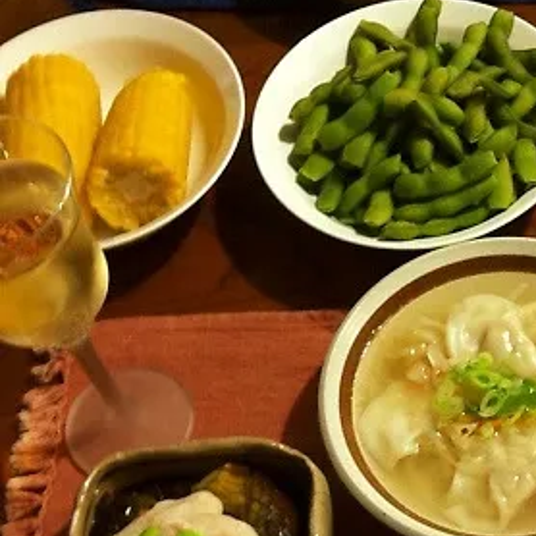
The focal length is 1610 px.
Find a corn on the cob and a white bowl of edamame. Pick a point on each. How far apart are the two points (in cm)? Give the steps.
Corn on the cob: pixel (143, 151), depth ≈ 82.6 cm
White bowl of edamame: pixel (415, 122), depth ≈ 82.3 cm
Difference in the image plane ≈ 14.1 cm
Depth difference = 82.6 - 82.3 = 0.3 cm
Distance = sqrt(difference in the image plane^2 + depth difference^2) = sqrt(14.1^2 + 0.3^2) = 14.1 cm
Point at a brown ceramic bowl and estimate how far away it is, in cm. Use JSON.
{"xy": [197, 465], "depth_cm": 71.0}
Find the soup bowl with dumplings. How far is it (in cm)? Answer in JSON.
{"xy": [504, 400], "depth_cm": 72.8}
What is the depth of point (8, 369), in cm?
81.0
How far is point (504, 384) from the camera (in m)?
0.73
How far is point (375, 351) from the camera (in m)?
0.75
